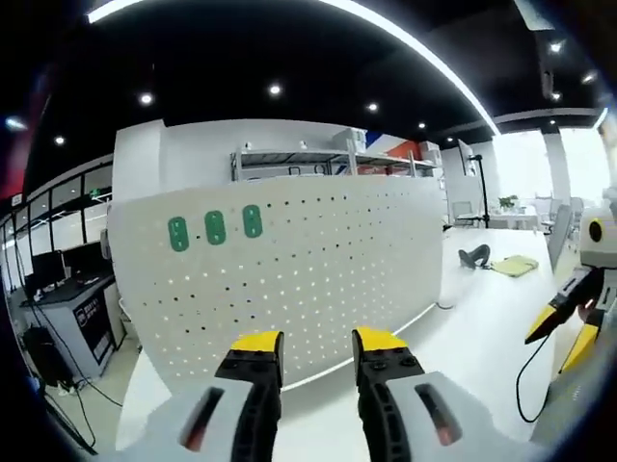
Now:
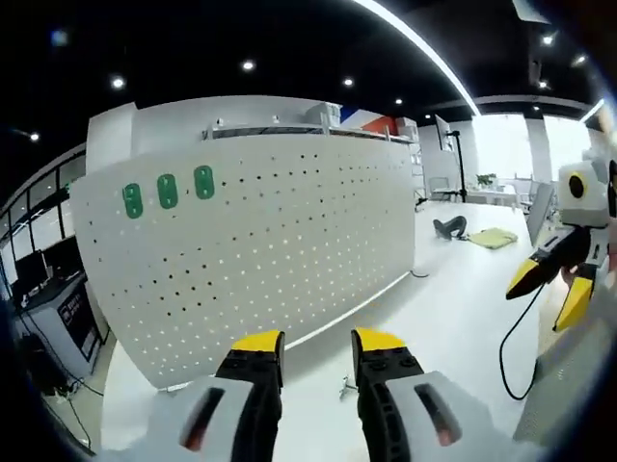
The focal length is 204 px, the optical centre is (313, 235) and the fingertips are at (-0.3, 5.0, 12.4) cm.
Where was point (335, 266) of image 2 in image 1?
[360, 293]
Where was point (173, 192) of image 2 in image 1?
[221, 229]
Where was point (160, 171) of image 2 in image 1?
[207, 207]
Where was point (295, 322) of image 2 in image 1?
[315, 348]
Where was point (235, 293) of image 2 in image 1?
[263, 318]
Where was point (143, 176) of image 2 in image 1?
[189, 211]
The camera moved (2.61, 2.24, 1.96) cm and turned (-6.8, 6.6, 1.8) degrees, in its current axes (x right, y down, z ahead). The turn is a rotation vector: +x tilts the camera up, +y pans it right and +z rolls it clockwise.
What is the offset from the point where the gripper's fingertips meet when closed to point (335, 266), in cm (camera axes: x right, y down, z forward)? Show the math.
Same point in image 1: (360, 293)
Lens distortion: too large to triangulate
Estimated depth ≈ 37.9 cm
Right of the camera = (x - centre x) × depth / focal length = (335 - 313) × 37.9 / 204 = 4.1 cm
Down from the camera = (y - centre y) × depth / focal length = (266 - 235) × 37.9 / 204 = 5.8 cm
From the fingertips = (right, down, depth) - fingertips = (4.1, 5.8, 37.9) - (-0.3, 5.0, 12.4) = (4.4, 0.8, 25.5) cm
Would the fingertips close on that exact spot? no
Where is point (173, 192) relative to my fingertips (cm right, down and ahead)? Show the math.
Same point in image 1: (221, 229)
Lens distortion: too large to triangulate
Estimated depth ≈ 21.0 cm
Right of the camera ≈ -17.9 cm
Down from the camera ≈ -5.4 cm
From the fingertips = (right, down, depth) - fingertips = (-17.9, -5.4, 21.0) - (-0.3, 5.0, 12.4) = (-17.6, -10.4, 8.6) cm
Would the fingertips close on that exact spot? no
